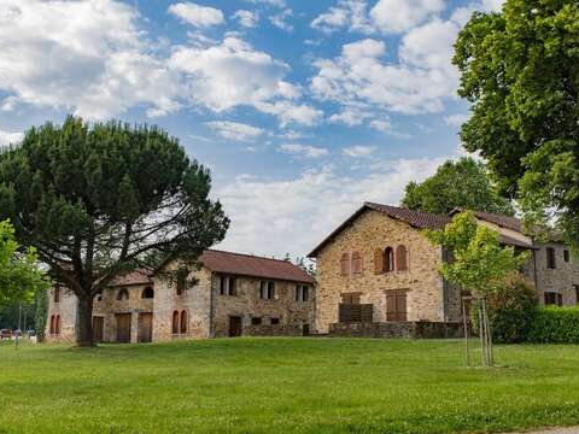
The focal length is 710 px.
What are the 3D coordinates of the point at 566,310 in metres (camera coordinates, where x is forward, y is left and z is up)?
(28.17, -10.92, -3.69)

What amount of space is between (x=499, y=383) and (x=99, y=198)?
20944 mm

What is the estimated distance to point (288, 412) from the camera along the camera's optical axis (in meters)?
10.5

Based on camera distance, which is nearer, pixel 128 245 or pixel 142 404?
pixel 142 404

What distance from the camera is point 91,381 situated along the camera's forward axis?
16339 millimetres

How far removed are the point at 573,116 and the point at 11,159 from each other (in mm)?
23333

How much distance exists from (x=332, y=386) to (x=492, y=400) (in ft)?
11.3

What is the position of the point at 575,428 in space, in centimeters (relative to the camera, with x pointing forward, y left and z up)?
(992, -398, -294)

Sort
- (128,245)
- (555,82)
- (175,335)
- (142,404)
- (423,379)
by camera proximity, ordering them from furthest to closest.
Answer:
(175,335) > (128,245) > (555,82) > (423,379) > (142,404)

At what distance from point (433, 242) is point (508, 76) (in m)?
11.4

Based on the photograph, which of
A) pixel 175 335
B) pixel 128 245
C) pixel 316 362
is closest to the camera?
pixel 316 362

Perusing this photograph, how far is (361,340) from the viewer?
103 feet

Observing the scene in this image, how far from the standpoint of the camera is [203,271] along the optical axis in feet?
151

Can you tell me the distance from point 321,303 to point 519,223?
1324 centimetres

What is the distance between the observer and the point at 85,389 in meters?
14.4

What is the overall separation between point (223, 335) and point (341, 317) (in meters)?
9.10

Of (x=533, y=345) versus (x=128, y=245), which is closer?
(x=533, y=345)

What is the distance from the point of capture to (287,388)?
532 inches

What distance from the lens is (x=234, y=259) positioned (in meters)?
50.0

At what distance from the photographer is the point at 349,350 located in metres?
26.4

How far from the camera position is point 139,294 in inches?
2031

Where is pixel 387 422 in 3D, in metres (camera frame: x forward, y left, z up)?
(9.74, -1.35, -2.82)

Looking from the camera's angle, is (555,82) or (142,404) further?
(555,82)
